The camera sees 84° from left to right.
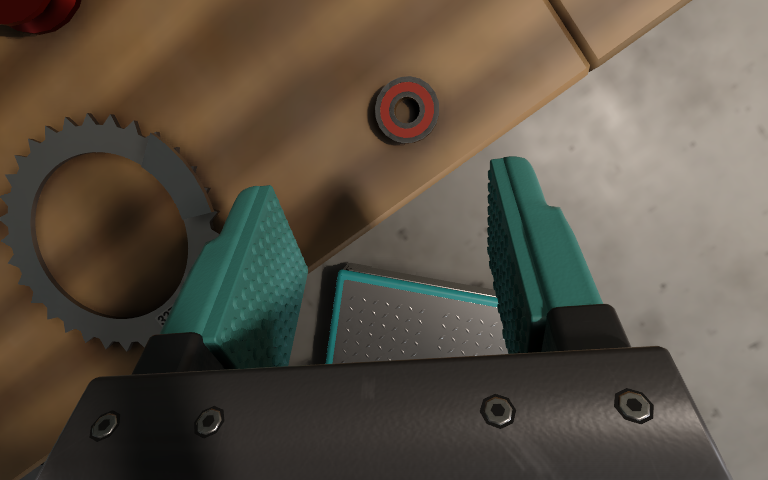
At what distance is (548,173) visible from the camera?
1042 mm

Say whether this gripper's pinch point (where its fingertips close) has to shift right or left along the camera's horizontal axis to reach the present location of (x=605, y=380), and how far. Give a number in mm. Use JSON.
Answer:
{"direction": "right", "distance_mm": 30}

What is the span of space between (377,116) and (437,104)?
1.11 inches

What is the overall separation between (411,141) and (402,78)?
0.029m

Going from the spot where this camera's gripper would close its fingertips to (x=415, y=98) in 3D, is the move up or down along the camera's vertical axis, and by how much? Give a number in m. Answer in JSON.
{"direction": "up", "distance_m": 0.060}

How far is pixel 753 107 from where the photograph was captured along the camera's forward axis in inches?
37.96

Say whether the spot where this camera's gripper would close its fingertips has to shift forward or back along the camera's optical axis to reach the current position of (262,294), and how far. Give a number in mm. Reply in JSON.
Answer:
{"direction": "back", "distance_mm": 24}

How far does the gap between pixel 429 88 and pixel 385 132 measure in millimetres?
28

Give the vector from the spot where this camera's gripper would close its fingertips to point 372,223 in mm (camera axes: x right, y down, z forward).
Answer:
(-7, -3, 88)

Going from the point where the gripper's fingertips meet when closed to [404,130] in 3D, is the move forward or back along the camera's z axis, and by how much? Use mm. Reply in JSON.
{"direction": "forward", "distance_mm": 69}

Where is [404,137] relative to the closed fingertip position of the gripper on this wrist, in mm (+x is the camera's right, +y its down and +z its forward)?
(9, -43, 69)

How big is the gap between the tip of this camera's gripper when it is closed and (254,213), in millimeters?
40

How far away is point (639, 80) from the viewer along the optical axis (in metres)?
0.980

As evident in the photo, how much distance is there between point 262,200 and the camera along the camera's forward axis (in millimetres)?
117

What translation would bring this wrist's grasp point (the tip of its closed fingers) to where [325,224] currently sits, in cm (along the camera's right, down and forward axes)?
(-3.1, -0.2, 9.0)

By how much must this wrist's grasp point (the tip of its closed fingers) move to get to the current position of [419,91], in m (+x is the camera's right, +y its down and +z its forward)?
(0.015, -0.063, 0.065)

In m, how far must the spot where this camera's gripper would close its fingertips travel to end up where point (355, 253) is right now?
1.010

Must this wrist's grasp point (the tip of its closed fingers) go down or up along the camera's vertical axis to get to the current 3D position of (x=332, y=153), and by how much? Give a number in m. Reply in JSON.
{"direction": "up", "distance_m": 0.038}

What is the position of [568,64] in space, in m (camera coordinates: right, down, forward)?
(0.084, -0.080, 0.194)

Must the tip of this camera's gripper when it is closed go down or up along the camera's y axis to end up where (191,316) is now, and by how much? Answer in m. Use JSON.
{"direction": "down", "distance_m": 0.022}
